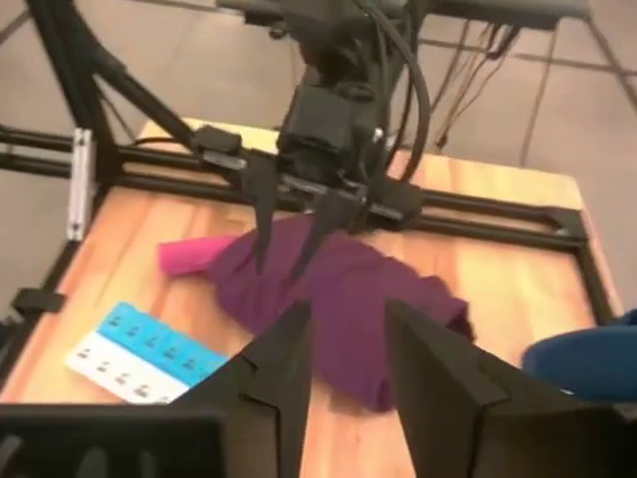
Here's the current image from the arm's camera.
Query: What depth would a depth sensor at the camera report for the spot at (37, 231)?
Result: 62.6 cm
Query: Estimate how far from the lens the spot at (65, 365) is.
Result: 48.8 cm
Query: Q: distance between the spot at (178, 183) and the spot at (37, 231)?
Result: 21.7 cm
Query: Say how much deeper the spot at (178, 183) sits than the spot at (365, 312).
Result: 17.2 cm
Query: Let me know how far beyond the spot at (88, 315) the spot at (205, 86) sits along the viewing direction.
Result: 174.3 cm
